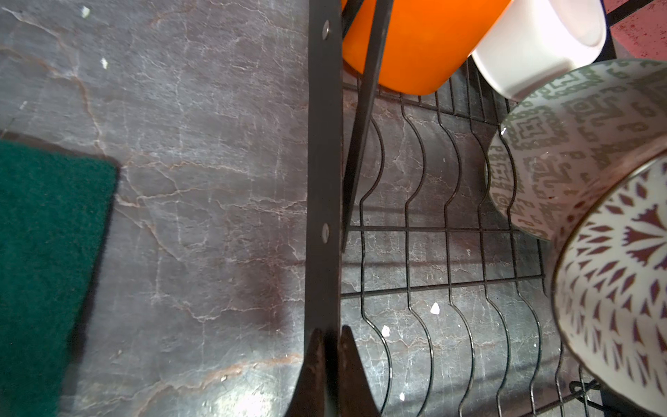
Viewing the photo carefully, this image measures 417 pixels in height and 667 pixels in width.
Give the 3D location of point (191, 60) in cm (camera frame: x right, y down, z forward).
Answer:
(-8.8, -8.6, 14.8)

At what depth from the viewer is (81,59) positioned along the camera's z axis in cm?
12.7

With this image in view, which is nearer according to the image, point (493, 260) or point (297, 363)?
point (297, 363)

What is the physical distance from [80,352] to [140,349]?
24 mm

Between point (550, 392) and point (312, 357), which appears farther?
point (550, 392)

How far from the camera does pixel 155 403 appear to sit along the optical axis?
0.386 feet

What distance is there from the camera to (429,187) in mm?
199

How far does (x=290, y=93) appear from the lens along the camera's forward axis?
0.555ft

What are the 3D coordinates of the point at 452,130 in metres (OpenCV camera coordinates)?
(0.112, -0.066, 0.217)

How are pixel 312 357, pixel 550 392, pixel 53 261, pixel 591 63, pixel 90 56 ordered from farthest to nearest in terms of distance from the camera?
pixel 550 392 > pixel 591 63 > pixel 90 56 > pixel 53 261 > pixel 312 357

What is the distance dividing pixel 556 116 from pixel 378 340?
216 millimetres

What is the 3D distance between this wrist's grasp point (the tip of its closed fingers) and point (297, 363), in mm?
67

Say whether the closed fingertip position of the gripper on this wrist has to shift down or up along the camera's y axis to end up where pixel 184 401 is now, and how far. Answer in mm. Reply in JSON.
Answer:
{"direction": "down", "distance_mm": 44}

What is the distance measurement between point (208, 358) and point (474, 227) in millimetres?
222

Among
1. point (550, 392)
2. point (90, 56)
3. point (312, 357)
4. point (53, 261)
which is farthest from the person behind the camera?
point (550, 392)

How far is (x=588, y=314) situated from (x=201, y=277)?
193mm

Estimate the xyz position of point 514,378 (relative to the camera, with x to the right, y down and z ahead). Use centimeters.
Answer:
(16.1, 14.1, 20.5)

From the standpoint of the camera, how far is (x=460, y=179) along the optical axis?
21.0 cm

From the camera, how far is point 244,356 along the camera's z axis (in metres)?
0.14

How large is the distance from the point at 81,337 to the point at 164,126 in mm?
108

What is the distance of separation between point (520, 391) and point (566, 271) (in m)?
0.19

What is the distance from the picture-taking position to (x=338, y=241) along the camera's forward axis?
0.291 ft

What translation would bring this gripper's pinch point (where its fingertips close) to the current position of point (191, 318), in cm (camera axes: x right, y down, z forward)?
(-7.5, 0.6, 3.4)

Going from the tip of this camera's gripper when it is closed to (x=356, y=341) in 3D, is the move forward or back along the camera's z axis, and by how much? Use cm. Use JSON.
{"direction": "forward", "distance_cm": 6.6}

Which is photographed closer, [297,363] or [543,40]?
[297,363]

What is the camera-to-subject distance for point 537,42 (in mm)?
170

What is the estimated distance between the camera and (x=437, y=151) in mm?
207
